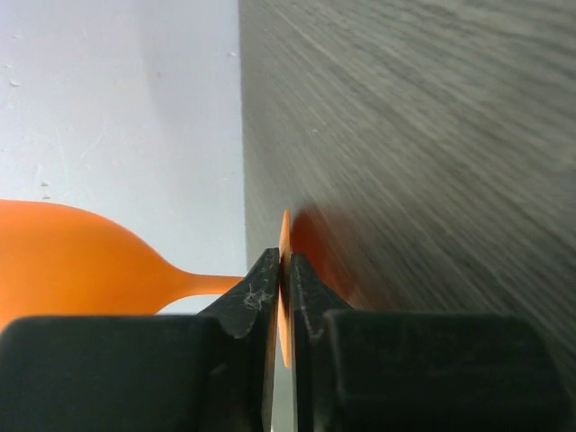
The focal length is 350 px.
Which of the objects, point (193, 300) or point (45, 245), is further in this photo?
point (193, 300)

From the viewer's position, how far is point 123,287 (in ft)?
0.451

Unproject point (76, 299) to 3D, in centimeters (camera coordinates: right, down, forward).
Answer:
(-7.6, 3.0, 12.6)

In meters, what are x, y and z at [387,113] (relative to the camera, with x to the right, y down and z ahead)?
(0.026, -0.027, 0.093)

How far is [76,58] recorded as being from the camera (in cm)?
25.3

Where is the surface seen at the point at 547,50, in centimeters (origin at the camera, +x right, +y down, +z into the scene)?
(3.9, -2.5, 5.2)

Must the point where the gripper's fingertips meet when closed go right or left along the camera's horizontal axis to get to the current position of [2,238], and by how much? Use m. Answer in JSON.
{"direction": "left", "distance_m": 0.096}

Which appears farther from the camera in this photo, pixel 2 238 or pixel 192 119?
pixel 192 119

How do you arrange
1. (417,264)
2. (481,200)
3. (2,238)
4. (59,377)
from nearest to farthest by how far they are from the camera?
(59,377), (481,200), (417,264), (2,238)

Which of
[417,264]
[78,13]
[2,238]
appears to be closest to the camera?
[417,264]

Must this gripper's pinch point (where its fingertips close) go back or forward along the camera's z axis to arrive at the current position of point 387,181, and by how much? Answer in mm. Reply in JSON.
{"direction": "back", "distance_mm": 50}

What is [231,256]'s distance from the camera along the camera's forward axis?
45.4 centimetres

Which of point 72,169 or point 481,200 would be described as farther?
point 72,169

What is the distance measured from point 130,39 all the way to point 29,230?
0.191 meters

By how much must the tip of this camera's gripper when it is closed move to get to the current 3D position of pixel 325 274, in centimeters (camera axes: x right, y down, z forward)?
(1.9, 0.9, 1.2)

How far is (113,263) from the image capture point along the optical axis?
13.6cm

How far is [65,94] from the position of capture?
10.47 inches

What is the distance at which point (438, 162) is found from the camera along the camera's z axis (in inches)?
3.09

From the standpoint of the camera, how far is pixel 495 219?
0.067 metres

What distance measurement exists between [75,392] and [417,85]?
0.083 metres

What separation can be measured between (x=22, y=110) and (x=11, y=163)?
5.0cm

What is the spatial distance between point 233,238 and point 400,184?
0.354 m

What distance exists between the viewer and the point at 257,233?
29.0 centimetres

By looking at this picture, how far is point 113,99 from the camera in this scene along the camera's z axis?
0.280 meters

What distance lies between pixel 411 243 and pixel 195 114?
10.45 inches

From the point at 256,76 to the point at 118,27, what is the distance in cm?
12.6

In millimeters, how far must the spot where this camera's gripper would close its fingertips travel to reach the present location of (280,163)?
64
